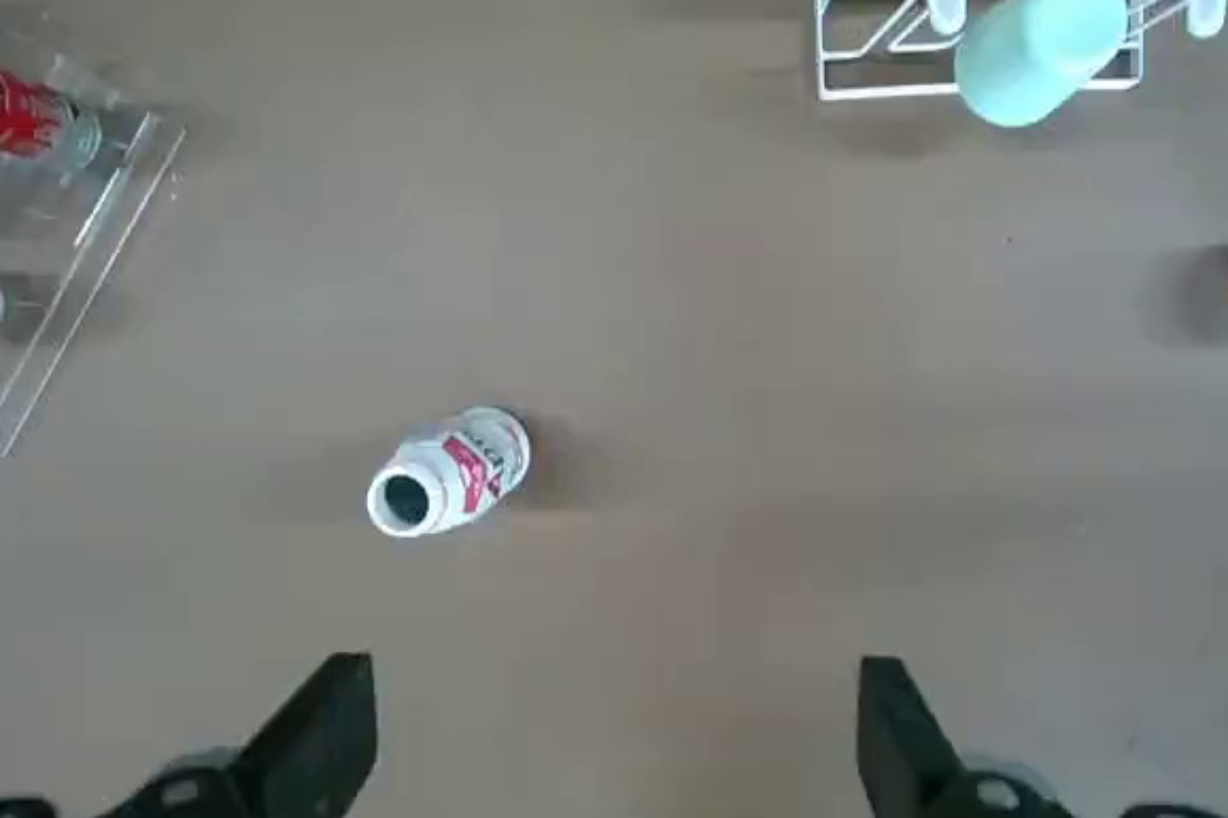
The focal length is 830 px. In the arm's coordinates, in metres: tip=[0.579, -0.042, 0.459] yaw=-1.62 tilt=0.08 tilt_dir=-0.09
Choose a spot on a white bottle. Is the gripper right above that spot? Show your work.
White bottle: pixel (453, 472)
Going straight down, the gripper lands at: (664, 437)
Gap right in the image ≈ -0.114 m
Gap up in the image ≈ -0.005 m
Image right, in the arm's axes = (cos(yaw), sin(yaw)) = (cos(-1.62), sin(-1.62)) = (-0.049, -0.999)
Image up, in the arm's axes = (-sin(yaw), cos(yaw)) = (0.999, -0.049)
Move = gap right × image right + gap up × image up = -0.114 × (-0.049, -0.999) + (-0.005) × (0.999, -0.049) = (0.001, 0.114) m
Target = tip + move = (0.579, -0.042) + (0.001, 0.114) = (0.580, 0.072) m
Length of the move = √(0.001² + 0.114²) = 0.114 m
Lined up (within 0.02 m)? 0.114 ≥ 0.02, so no
